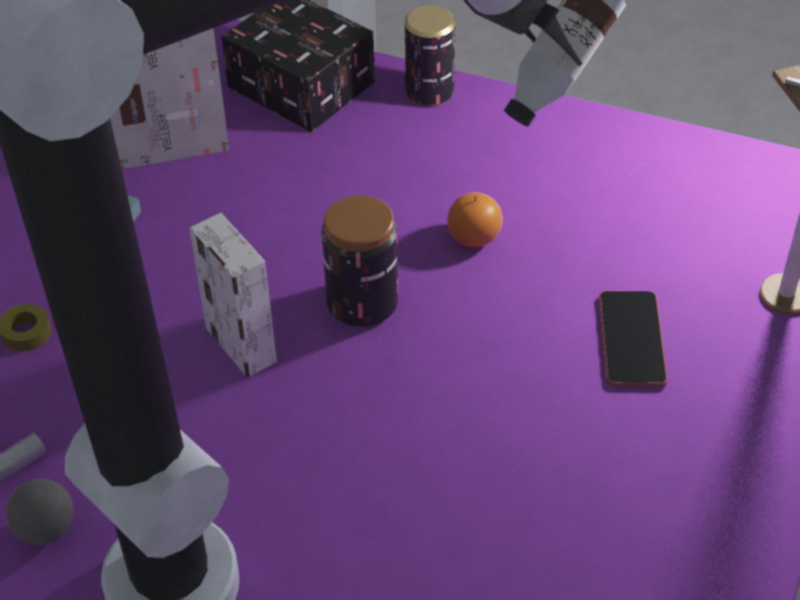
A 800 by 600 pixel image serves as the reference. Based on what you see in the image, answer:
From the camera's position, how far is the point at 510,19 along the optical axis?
1323 mm

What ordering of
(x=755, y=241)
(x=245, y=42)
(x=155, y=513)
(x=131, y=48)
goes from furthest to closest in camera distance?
1. (x=245, y=42)
2. (x=755, y=241)
3. (x=155, y=513)
4. (x=131, y=48)

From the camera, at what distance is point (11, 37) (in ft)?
2.903

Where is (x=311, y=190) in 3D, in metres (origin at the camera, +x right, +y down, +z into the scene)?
(-0.112, -0.138, 1.849)

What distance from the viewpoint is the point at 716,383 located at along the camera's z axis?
64.25 inches

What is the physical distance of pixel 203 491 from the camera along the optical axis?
130.2cm

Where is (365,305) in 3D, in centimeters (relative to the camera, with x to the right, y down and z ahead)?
(-3.9, 0.6, 166.0)

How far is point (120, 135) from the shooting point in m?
1.839

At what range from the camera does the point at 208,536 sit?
4.800ft

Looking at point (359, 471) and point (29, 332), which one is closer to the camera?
point (359, 471)

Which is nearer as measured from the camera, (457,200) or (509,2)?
(509,2)

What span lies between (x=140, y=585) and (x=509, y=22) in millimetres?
636

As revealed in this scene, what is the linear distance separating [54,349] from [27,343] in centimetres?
3.1

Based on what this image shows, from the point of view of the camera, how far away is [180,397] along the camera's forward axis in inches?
64.06

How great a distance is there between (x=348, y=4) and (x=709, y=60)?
34.50 inches

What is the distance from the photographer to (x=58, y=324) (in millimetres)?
1129

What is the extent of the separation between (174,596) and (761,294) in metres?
0.767
